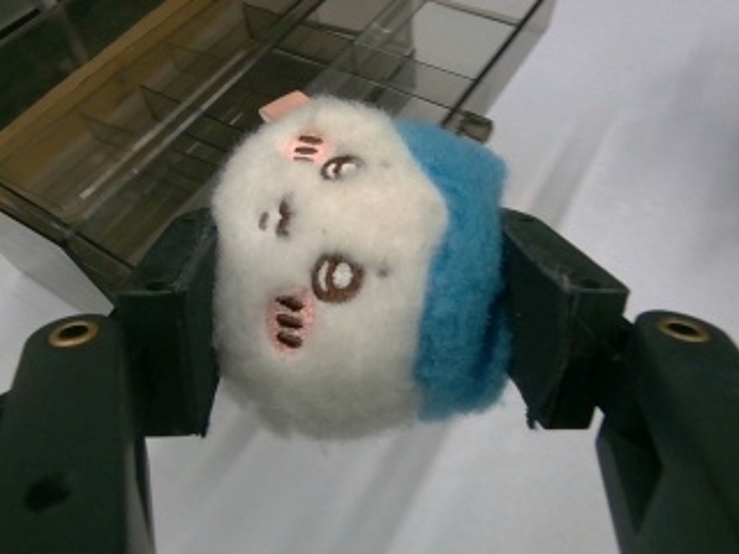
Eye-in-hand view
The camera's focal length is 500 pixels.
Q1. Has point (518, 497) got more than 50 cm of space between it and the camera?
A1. no

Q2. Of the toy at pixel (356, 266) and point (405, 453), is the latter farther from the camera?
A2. yes

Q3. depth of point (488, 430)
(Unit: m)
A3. ~0.212 m

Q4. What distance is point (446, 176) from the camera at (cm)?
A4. ~8.3 cm

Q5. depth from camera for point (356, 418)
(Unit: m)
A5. ~0.084 m

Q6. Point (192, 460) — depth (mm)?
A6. ~208 mm

